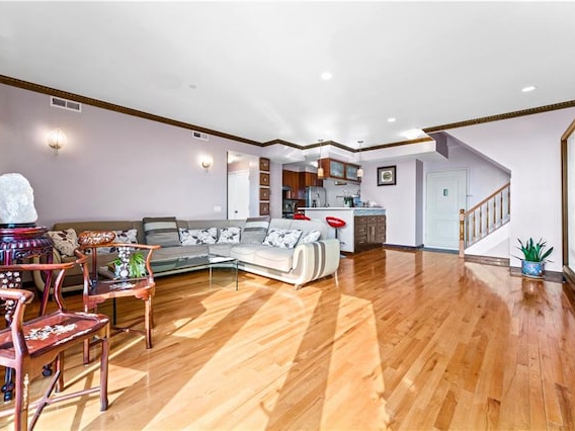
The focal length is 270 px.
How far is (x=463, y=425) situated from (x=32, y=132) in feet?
17.5

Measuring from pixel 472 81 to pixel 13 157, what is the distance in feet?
19.7

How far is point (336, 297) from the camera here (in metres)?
3.28

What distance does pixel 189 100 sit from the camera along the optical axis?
4068mm

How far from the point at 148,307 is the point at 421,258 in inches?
217

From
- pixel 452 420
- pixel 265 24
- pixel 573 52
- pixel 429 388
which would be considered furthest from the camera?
pixel 573 52

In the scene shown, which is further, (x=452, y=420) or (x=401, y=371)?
(x=401, y=371)

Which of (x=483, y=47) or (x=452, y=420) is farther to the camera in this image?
(x=483, y=47)

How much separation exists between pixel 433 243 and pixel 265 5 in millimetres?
7161

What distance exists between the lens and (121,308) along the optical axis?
2.90 m

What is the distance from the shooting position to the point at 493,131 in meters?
4.75

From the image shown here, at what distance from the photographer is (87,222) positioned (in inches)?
154

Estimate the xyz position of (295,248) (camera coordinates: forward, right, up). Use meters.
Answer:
(3.85, 0.11, -0.47)

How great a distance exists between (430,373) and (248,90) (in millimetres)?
3681

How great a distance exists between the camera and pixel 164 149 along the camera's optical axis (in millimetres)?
4921

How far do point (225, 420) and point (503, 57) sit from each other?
13.5ft

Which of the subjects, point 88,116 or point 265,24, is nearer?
point 265,24

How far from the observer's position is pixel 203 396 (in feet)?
5.06

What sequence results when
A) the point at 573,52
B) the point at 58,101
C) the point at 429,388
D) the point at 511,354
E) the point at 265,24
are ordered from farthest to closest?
the point at 58,101
the point at 573,52
the point at 265,24
the point at 511,354
the point at 429,388

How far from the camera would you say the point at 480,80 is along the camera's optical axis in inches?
134

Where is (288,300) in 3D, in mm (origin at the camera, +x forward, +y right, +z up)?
(3168, 6, -1012)

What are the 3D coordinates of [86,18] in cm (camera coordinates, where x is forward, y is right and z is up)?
(230, -173, 170)

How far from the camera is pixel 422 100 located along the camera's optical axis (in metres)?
4.03
